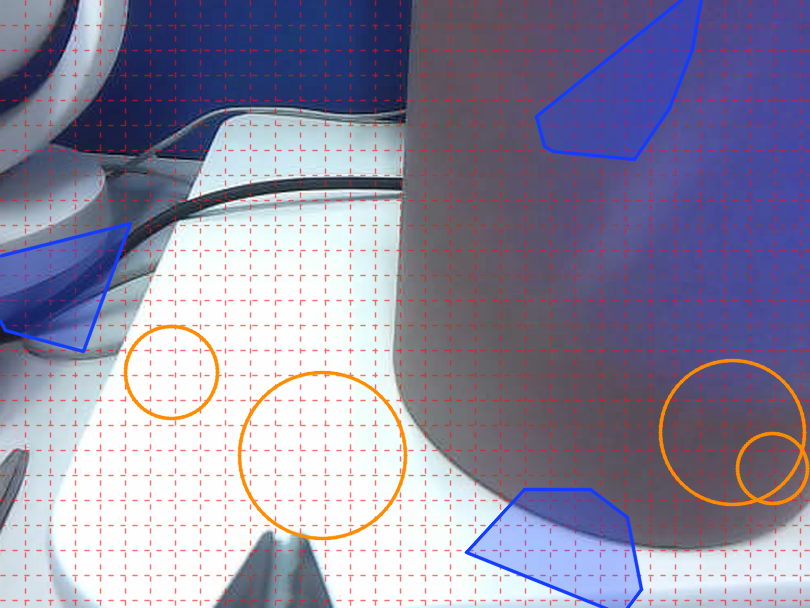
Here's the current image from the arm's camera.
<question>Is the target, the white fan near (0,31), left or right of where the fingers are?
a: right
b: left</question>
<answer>b: left</answer>
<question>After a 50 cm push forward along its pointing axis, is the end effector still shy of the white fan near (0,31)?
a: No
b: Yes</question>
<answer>a: No</answer>
